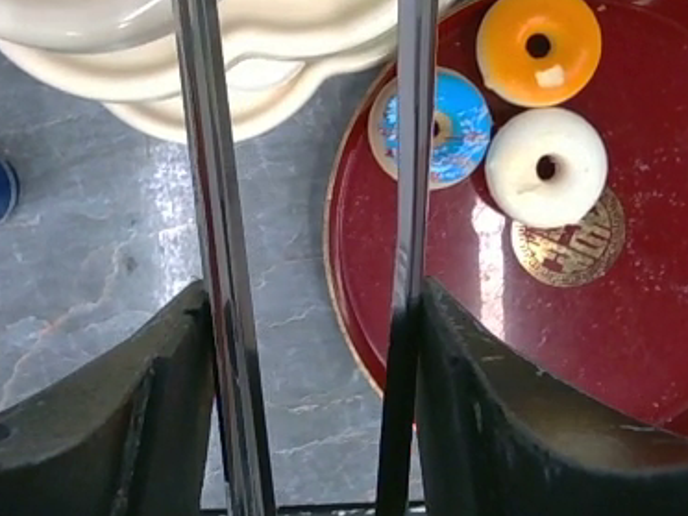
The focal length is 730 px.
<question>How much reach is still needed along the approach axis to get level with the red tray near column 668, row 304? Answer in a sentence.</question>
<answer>Moving straight along its axis, the tool tip reaches the level of the red tray after 162 mm.</answer>
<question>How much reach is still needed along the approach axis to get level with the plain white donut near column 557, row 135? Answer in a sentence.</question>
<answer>Moving straight along its axis, the tool tip reaches the level of the plain white donut near column 557, row 135 after 212 mm.</answer>
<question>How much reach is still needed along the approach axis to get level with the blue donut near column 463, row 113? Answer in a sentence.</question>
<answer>Moving straight along its axis, the tool tip reaches the level of the blue donut near column 463, row 113 after 219 mm.</answer>
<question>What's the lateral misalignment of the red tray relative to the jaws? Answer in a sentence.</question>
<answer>Centering the tool tip on the red tray calls for a sideways translation of 218 mm right.</answer>
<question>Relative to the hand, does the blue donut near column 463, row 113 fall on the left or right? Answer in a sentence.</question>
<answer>The blue donut near column 463, row 113 is positioned to the gripper's right.</answer>
